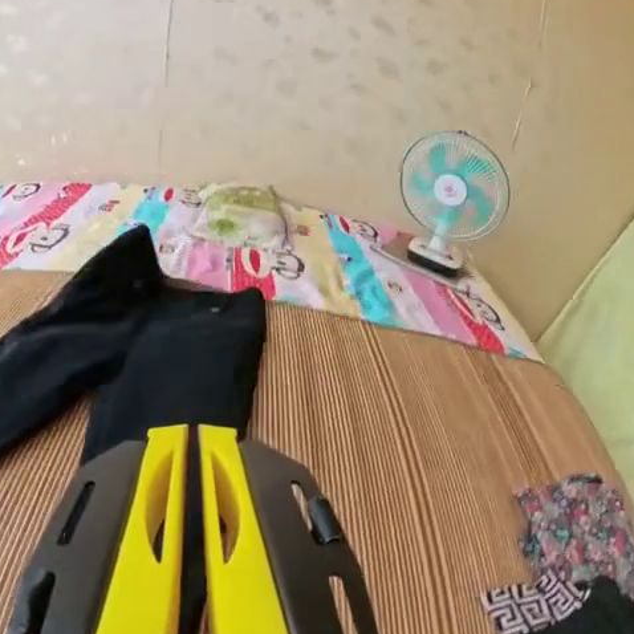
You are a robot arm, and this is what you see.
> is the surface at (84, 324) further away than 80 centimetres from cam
no
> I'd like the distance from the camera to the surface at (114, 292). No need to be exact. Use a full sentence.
From the viewpoint of this photo, the surface at (114, 292) is 59 centimetres away.
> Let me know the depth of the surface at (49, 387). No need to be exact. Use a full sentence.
Relative to the camera, the surface at (49, 387) sits at a depth of 38 centimetres.
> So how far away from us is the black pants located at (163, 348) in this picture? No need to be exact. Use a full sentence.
The photo places the black pants located at (163, 348) at a depth of 51 centimetres.
